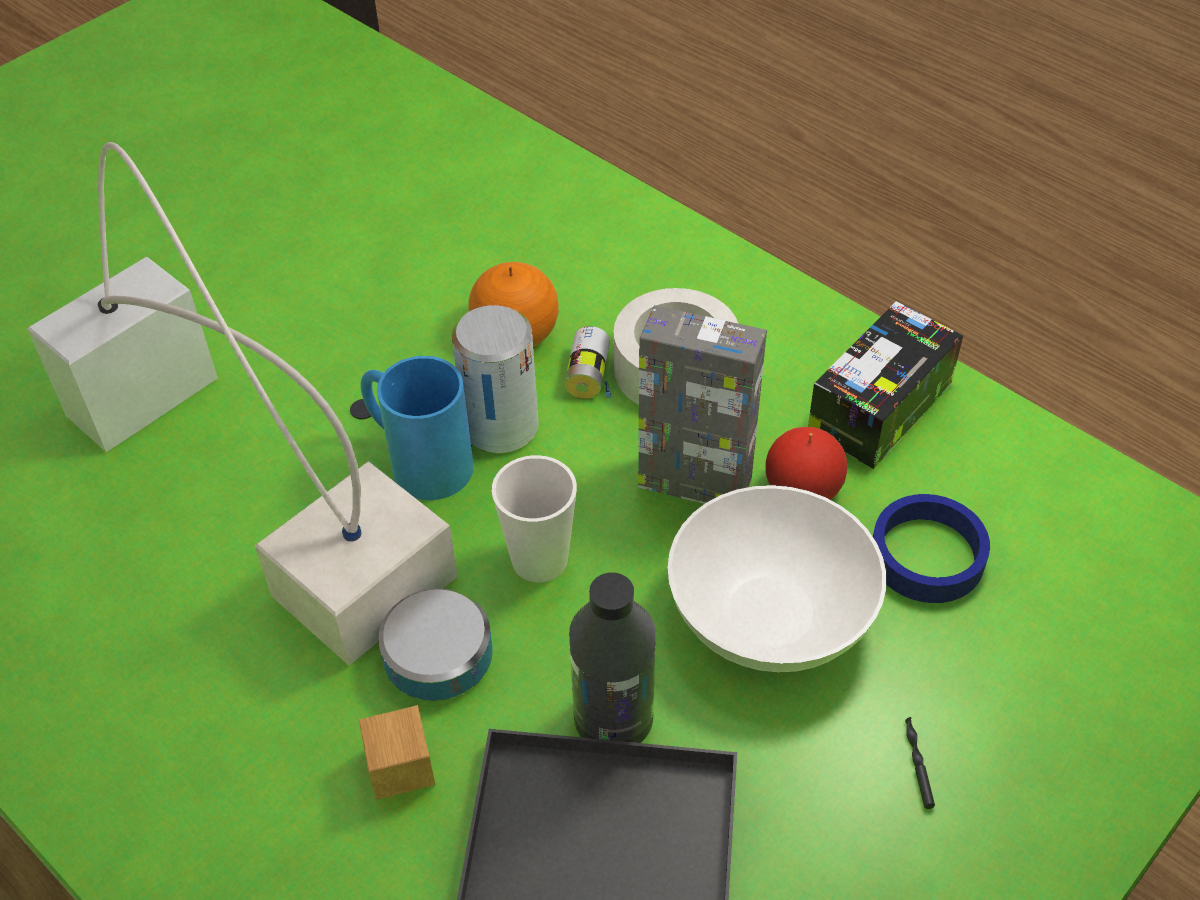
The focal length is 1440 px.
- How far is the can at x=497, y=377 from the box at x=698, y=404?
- 17.1 cm.
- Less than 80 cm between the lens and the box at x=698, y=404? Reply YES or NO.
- NO.
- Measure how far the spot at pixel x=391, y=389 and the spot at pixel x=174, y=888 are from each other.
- 42.1 cm.
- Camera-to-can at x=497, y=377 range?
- 117.5 cm.
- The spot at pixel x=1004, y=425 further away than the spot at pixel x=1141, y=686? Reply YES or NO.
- YES.
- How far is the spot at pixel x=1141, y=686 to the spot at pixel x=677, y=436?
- 40.3 cm.
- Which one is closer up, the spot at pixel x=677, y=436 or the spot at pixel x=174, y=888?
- The spot at pixel x=174, y=888.
